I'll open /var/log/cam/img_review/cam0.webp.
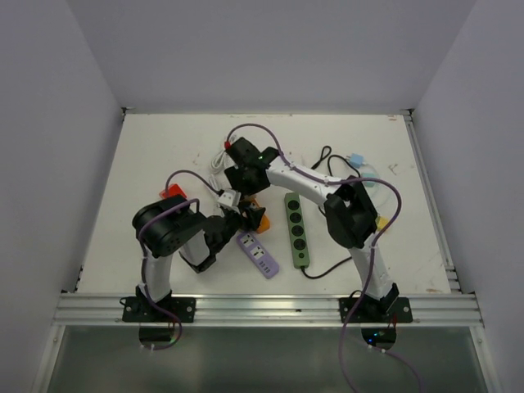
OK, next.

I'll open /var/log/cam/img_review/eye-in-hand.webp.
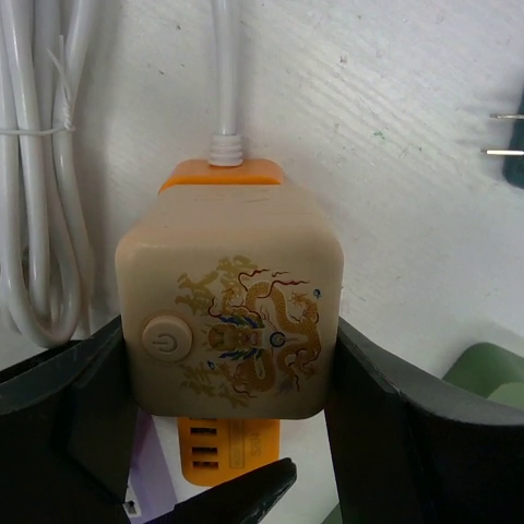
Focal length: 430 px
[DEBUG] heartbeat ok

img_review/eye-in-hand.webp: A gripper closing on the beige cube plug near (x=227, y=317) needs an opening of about 0.06 m.
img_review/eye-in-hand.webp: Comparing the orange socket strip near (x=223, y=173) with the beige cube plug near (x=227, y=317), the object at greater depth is the orange socket strip.
